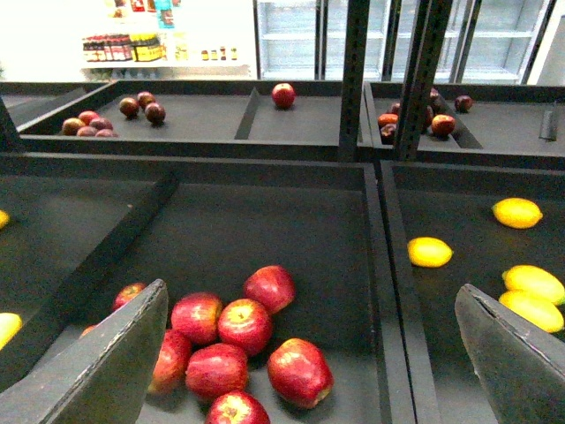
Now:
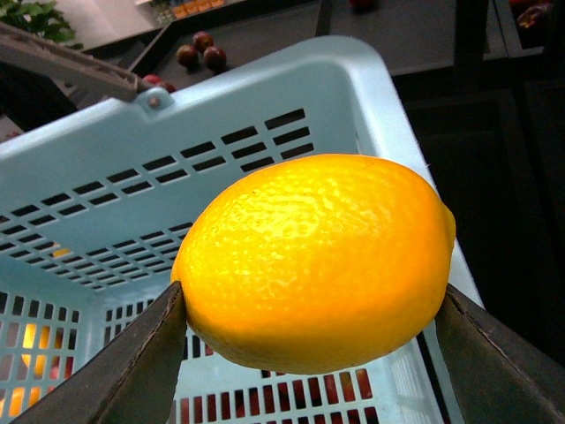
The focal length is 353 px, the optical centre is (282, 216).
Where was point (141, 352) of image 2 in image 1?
on the gripper
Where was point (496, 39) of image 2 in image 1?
[366, 138]
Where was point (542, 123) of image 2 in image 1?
[387, 183]
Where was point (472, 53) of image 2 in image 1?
[349, 136]
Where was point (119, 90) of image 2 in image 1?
moved
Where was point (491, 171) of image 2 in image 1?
[356, 213]
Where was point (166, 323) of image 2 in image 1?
on the gripper
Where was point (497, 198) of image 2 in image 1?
[358, 227]
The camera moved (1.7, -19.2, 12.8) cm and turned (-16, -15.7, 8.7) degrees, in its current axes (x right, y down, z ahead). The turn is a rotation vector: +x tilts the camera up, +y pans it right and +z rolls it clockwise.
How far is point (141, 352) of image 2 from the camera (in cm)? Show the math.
In image 1: it moves with the camera, so can't triangulate
Depth by eye ~ 7.0 cm
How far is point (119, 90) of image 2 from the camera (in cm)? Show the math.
In image 1: it moved, so can't triangulate
Depth by eye ~ 18.2 cm
